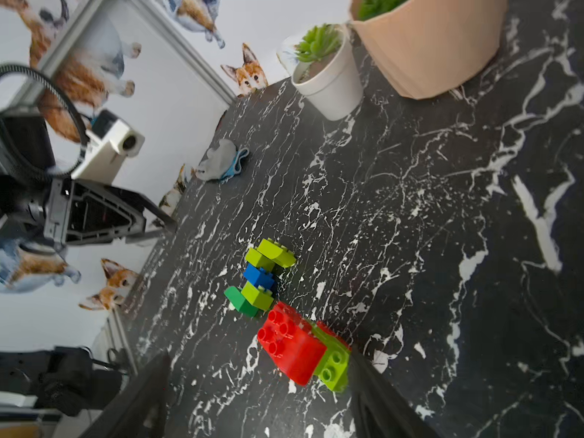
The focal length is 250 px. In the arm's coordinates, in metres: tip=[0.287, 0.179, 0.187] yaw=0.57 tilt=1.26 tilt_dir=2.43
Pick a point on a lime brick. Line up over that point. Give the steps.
Lime brick: at (331, 365)
Spot straight below the gripper: (411, 407)
Error right in the picture ≈ -0.041 m
Error up in the picture ≈ 0.026 m
Picture right, in the arm's axes = (cos(yaw), sin(yaw)) = (cos(0.57), sin(0.57)) = (0.842, 0.540)
Picture up, in the arm's axes = (-sin(yaw), cos(yaw)) = (-0.540, 0.842)
Move = error right × picture right + error up × picture up = -0.041 × (0.842, 0.540) + 0.026 × (-0.540, 0.842) = (-0.049, 0.000) m
Goal = tip + move = (0.287, 0.179) + (-0.049, 0.000) = (0.238, 0.179) m
Distance to move = √((-0.049)² + 0.000²) = 0.049 m
Lined up before moving (within 0.02 m)? 0.049 ≥ 0.02, so no
